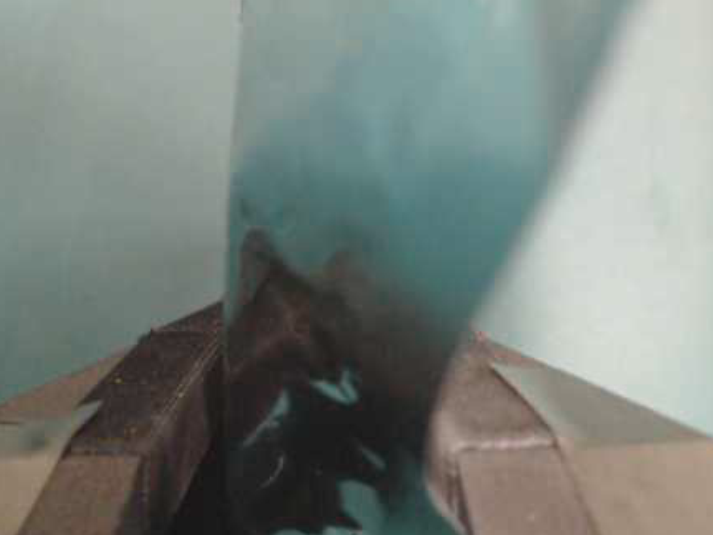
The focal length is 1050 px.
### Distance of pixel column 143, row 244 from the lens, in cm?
16.5 cm

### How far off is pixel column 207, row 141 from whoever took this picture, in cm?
17.7 cm

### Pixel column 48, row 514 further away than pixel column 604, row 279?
no

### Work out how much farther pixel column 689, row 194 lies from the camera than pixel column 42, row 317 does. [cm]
3.5 cm

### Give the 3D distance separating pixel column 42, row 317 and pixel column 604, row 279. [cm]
9.1 cm

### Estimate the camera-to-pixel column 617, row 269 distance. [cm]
17.8 cm

